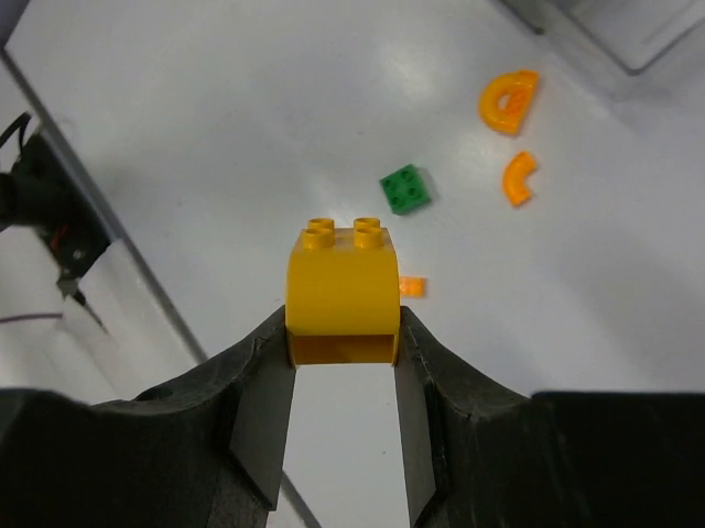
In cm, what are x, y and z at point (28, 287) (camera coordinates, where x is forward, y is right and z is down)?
(59.9, -46.7, 3.6)

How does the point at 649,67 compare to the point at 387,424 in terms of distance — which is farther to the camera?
the point at 387,424

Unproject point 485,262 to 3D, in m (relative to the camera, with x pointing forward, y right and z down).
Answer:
(0.352, 0.101, 0.001)

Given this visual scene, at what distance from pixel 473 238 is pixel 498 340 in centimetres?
8.5

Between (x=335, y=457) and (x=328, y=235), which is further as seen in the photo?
(x=335, y=457)

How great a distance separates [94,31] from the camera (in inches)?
20.84

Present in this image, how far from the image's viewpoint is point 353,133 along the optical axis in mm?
396

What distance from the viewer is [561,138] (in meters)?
0.329

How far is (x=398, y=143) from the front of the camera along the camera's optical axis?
0.380m

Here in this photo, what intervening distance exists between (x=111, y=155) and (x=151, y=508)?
56.6 centimetres

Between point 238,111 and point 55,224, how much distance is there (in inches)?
11.40

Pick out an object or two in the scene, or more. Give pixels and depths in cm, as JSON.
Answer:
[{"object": "orange brick", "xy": [343, 281], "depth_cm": 12.3}, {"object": "table", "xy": [221, 110], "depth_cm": 45.4}]

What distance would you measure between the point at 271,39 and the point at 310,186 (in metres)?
0.157

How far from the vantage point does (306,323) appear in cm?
12.2

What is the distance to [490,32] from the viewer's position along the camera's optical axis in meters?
0.348

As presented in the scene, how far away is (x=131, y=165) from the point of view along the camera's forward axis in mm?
507

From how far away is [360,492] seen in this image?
398 mm

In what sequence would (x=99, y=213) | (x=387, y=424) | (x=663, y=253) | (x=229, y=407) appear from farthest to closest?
(x=99, y=213) > (x=387, y=424) > (x=663, y=253) > (x=229, y=407)
